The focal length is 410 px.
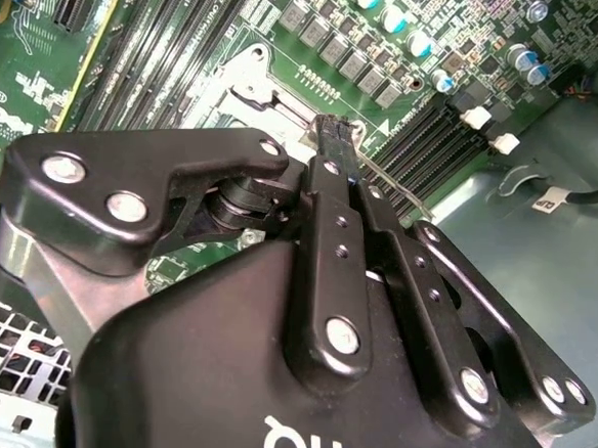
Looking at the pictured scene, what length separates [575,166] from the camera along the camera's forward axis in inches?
6.34

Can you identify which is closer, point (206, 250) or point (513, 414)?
point (513, 414)

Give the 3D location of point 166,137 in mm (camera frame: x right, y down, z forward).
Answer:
(-31, -20, 95)

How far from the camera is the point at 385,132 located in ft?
0.62

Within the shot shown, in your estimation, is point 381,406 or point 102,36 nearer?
point 381,406

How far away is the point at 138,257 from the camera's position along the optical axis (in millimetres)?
72

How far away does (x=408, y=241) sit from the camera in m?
0.11

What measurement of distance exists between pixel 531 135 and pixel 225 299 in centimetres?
17.7

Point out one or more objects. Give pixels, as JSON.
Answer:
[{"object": "wire lever", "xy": [402, 192]}]

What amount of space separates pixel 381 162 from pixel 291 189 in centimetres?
9.2

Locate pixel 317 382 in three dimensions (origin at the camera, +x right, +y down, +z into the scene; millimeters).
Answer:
(3, 25, 64)

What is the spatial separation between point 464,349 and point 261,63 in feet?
0.45

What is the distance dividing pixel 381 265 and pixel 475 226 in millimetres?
109

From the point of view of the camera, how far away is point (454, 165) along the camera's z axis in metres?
0.20

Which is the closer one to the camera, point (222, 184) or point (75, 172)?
point (75, 172)

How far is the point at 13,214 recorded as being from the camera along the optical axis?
6.8cm

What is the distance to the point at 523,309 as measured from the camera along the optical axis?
152 mm

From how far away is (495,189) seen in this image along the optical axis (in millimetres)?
195
